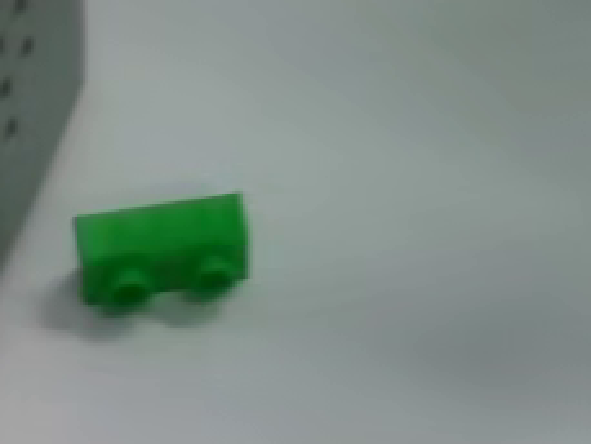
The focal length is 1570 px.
[request] How wide should I open the fingers to get around the green block, in mm?
[reply] 16 millimeters
[request] Depth estimate for the green block, please.
(A) 188 millimeters
(B) 286 millimeters
[reply] (B) 286 millimeters
[request] What's the physical length of the green block, in mm?
[reply] 30 millimeters
